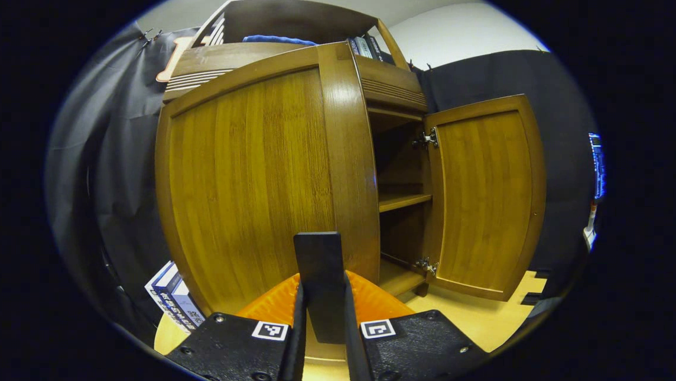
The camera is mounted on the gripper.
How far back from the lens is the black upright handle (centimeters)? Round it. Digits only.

11

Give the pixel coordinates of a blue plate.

blue plate not visible

